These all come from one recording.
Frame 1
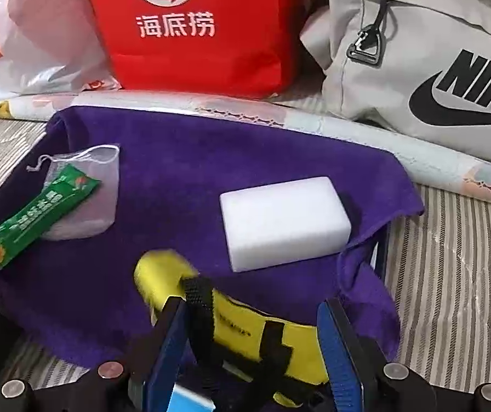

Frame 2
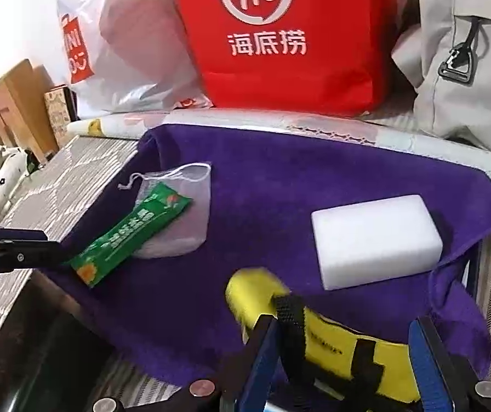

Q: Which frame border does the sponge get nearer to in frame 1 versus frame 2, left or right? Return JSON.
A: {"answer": "left"}
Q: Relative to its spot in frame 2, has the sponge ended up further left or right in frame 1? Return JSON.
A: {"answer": "left"}
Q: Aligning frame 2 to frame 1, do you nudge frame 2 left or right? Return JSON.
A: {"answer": "left"}
